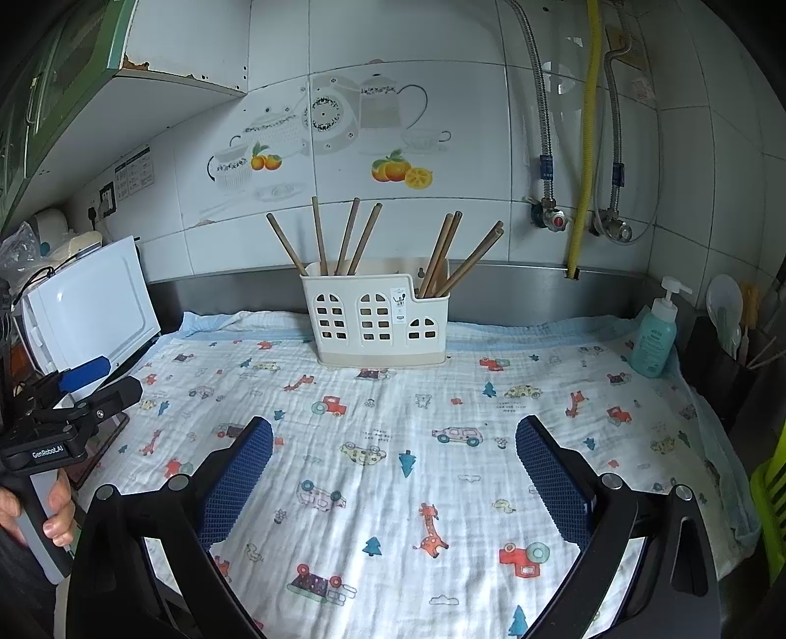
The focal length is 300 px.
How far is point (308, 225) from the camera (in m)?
0.504
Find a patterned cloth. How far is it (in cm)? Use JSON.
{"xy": [394, 513], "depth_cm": 23.9}
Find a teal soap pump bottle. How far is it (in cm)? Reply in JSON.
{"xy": [651, 338], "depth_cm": 34.1}
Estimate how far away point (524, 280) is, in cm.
48.3
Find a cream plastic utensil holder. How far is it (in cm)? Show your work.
Position in the image: (369, 320)
Edge pixels: (310, 317), (447, 310)
Size in pixels = √((447 − 310)² + (317 − 310)²) = 137 px
Real size ≈ 18.8 cm
Depth = focal length × real size ÷ size in pixels = 300 × 18.8 ÷ 137 = 41.2 cm
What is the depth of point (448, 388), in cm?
39.0
